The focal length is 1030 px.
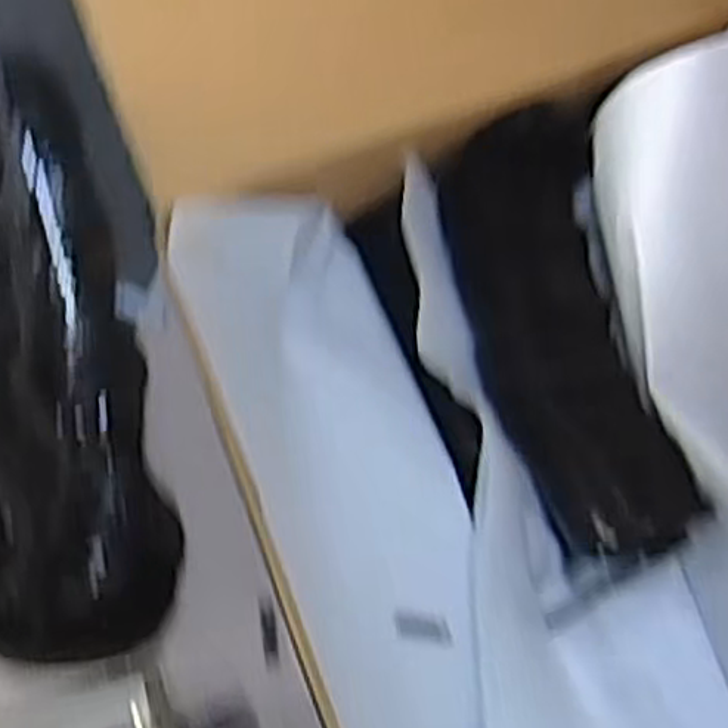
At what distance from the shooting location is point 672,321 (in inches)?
18.36

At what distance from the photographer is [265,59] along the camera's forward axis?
467mm

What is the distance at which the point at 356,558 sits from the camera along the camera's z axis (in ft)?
1.63

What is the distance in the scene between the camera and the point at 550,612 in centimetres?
51.1

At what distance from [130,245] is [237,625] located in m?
0.18

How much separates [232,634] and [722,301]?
25.7 cm

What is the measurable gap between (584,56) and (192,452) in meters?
0.26

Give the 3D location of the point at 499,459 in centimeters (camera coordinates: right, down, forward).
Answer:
(6.7, 4.7, 52.1)

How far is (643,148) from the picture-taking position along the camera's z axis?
46.4 cm

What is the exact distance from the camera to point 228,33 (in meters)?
0.46

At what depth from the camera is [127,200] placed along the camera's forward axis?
0.47 meters

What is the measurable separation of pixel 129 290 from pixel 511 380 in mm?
183

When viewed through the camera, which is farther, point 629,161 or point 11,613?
point 629,161

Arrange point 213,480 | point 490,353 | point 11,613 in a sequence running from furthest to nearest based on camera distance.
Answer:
point 490,353
point 213,480
point 11,613

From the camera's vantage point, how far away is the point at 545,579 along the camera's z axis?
0.52m

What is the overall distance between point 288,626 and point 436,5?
11.48 inches

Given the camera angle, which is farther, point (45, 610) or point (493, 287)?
point (493, 287)

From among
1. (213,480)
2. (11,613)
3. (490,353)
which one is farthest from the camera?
(490,353)

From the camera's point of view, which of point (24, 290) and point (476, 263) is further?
point (476, 263)

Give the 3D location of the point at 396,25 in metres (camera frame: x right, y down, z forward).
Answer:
(0.015, -0.158, 0.482)

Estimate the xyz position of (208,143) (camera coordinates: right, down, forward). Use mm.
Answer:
(-70, -99, 459)

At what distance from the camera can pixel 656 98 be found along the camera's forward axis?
0.45 meters

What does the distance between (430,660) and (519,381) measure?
5.38 inches
